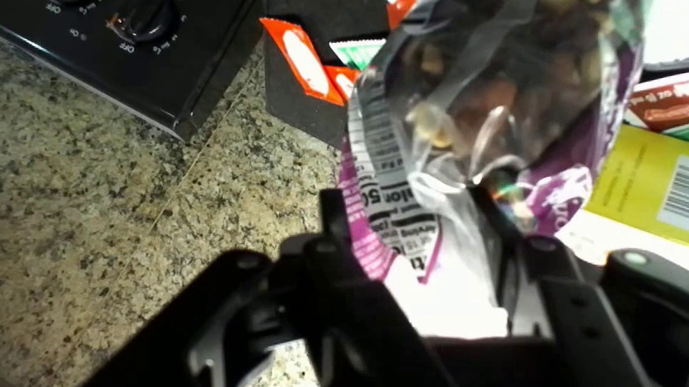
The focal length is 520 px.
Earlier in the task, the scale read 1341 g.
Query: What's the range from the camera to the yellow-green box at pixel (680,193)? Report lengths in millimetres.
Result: 233 mm
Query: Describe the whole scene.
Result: A black gripper reaches in from the bottom of the view toward a partly clear plastic bag with purple printing. Behind it are small red and green packets, a yellow-green box with a barcode and other packaging. On the left is a speckled stone-look counter, with a black appliance with a knob at the top.
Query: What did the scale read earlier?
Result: 1341 g
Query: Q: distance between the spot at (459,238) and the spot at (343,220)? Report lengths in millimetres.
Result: 40 mm
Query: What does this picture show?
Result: A black gripper is at a clear and purple plastic bag of what looks like nuts or trail mix, above a speckled counter with small packets and boxes on it.
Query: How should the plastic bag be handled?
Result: Grip it gently but securely so the plastic doesn't tear and spill what's inside.
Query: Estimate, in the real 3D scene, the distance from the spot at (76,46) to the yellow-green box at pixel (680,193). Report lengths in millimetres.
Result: 433 mm
